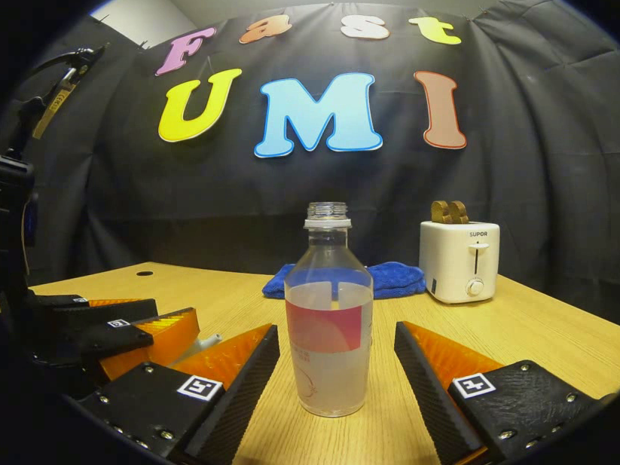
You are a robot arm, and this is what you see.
(1) If you stretched a string from the spot at pixel (279,209) straight to the white toaster at (459,260), how long would it be?
(A) 19.0 inches
(B) 8.7 inches
(C) 41.3 inches
(D) 4.0 inches
Solution: (A) 19.0 inches
(2) Compare the depth of the spot at pixel (279,209) and the white toaster at (459,260); which is closer to the camera?
(A) the white toaster at (459,260)
(B) the spot at pixel (279,209)
Solution: (A) the white toaster at (459,260)
(3) is the camera less than 10 inches away from the spot at pixel (415,189)
(A) No
(B) Yes
Solution: (A) No
